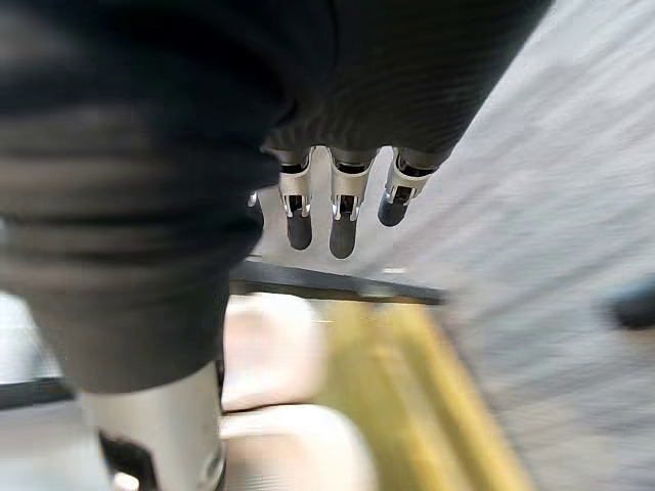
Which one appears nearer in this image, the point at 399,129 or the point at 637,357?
the point at 399,129

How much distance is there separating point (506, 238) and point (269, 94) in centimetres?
62.6

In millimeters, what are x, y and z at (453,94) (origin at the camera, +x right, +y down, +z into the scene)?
(25, -30, 58)

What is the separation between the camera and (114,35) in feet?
0.109

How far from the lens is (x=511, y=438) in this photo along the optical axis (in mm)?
533

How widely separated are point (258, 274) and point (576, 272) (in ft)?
1.685

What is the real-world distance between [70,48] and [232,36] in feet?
0.058

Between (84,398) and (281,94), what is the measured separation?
0.068 m

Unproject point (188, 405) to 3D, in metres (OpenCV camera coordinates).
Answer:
(-0.028, 0.032, 0.066)

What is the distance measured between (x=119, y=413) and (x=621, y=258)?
0.626m

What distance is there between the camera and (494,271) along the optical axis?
57.4 cm

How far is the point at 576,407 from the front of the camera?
476 millimetres

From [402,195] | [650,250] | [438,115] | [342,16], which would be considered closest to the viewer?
[342,16]

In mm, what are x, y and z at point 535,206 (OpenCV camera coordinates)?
(376, -86, 536)

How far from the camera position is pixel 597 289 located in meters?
0.470

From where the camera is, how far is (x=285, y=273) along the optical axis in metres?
0.289

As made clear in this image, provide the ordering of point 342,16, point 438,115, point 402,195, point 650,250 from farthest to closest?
point 650,250 → point 402,195 → point 438,115 → point 342,16

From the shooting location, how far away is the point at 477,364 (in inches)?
22.88

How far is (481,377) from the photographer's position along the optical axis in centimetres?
57.5

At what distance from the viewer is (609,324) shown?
45.7cm

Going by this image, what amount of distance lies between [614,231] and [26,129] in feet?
2.106

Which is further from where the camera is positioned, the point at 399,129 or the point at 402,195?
the point at 402,195

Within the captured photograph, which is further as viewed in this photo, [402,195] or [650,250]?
[650,250]
